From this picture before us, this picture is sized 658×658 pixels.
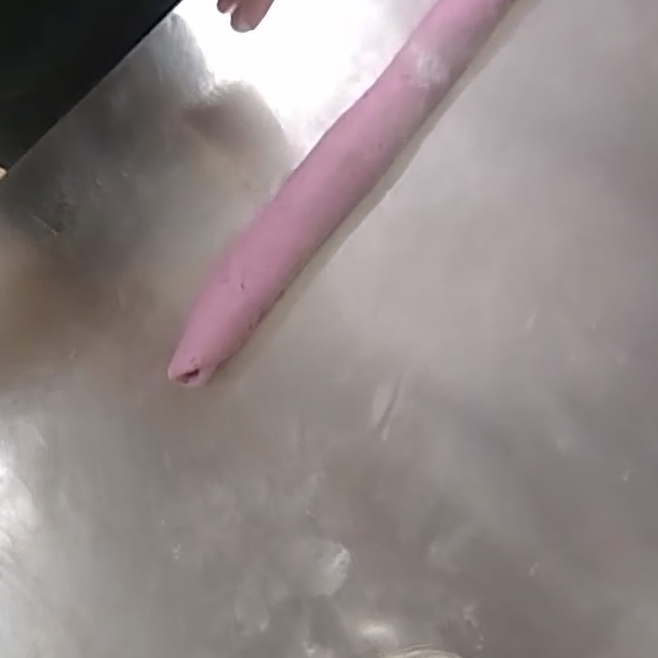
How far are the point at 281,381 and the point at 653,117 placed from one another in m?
0.391

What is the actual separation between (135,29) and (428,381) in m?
0.433

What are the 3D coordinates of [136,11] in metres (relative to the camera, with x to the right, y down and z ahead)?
(-0.190, -0.311, 0.636)

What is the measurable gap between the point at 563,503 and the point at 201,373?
267 millimetres

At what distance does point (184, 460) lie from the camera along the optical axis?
1.617ft

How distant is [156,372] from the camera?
0.506 m

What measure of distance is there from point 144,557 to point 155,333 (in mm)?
158

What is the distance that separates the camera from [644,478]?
0.546 meters

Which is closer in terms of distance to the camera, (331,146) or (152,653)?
(152,653)

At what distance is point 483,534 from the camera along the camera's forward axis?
1.711 feet

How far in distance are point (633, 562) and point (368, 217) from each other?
11.78 inches

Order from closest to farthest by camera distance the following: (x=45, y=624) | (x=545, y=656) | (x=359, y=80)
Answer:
(x=45, y=624) → (x=545, y=656) → (x=359, y=80)

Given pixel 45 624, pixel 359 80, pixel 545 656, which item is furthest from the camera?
pixel 359 80

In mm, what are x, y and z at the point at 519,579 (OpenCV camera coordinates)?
(120, 167, 520)

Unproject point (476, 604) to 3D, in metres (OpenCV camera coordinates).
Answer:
(0.091, 0.183, 0.514)

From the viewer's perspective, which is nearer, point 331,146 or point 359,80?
point 331,146

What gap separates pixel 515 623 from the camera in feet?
1.692

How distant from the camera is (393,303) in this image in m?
0.548

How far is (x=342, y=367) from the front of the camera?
53.6cm

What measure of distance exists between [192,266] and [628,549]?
0.362 metres

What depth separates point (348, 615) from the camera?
0.500 meters

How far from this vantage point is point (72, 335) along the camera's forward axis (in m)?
0.499

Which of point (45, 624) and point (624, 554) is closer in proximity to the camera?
point (45, 624)
